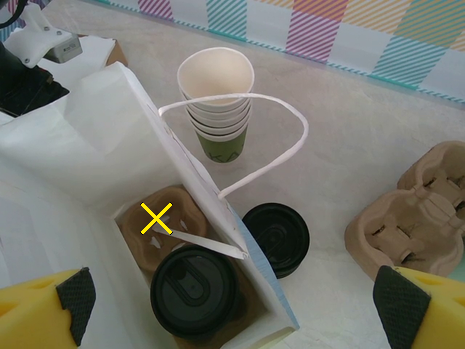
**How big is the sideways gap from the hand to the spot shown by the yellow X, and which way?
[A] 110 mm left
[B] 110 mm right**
A

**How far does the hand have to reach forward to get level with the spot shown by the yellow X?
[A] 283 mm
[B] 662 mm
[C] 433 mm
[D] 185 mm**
A

